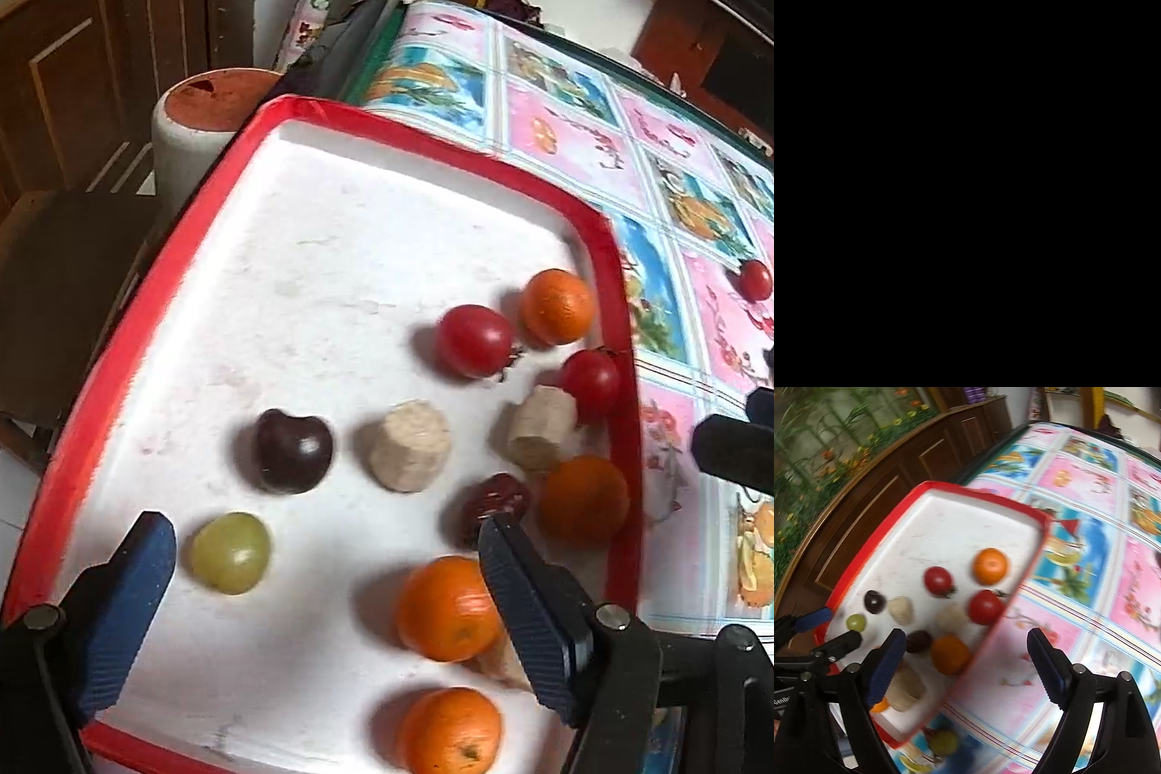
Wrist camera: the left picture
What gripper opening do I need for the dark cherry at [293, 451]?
Just about 26mm.
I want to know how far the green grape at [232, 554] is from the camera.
The green grape at [232, 554] sits about 138mm away.
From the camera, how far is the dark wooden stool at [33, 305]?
Around 541mm.
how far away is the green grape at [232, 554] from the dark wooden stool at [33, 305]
About 557mm, straight-line.
